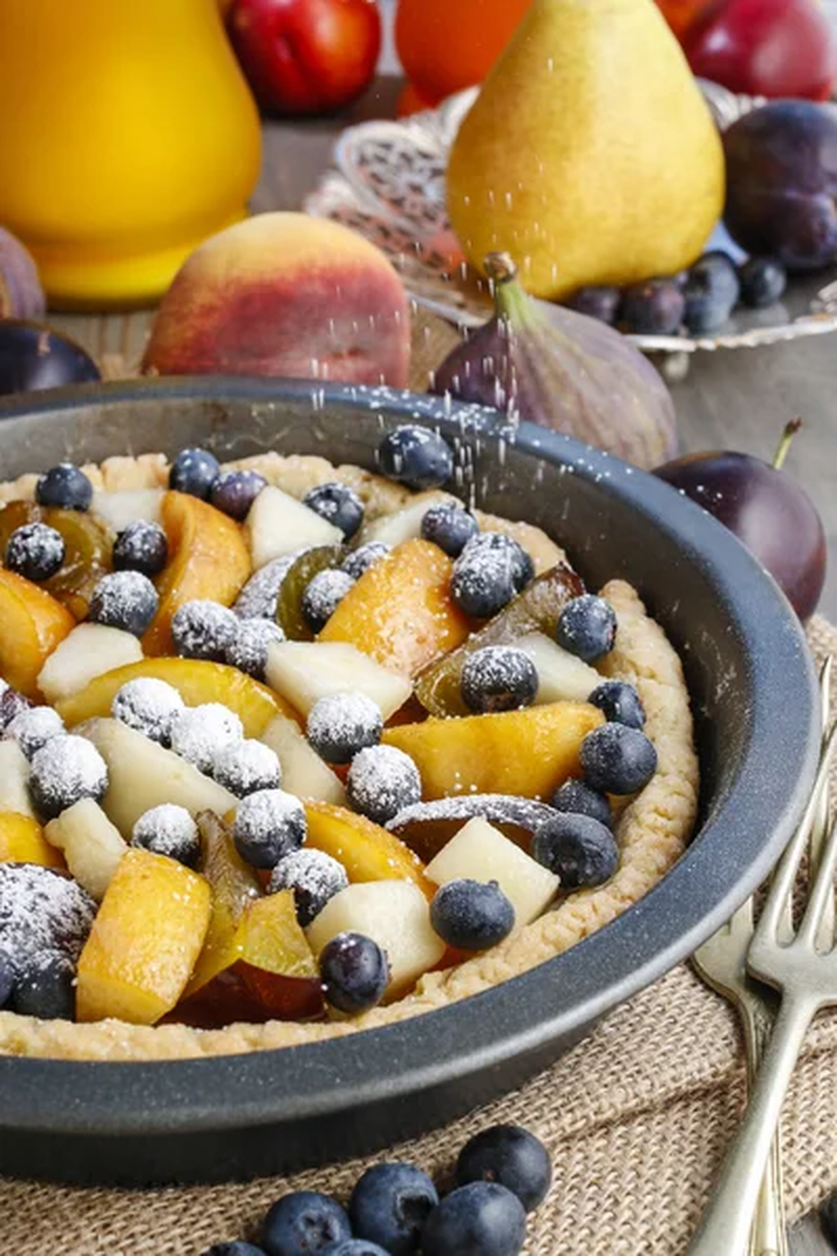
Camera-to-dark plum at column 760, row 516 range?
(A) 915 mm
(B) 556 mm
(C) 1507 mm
(B)
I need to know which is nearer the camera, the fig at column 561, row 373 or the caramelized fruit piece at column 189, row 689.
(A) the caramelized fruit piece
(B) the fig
(A)
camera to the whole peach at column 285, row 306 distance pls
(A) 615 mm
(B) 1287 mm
(A)
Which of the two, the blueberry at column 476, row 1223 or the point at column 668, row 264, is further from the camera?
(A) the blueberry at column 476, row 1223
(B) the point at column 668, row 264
(B)
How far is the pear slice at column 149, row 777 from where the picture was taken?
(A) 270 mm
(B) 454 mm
(B)
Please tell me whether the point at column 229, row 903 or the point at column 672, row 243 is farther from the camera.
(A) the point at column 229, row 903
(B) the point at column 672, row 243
(B)
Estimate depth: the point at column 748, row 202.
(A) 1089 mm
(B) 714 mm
(B)
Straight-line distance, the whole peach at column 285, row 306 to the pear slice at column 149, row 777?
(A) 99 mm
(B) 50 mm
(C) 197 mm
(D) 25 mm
(C)
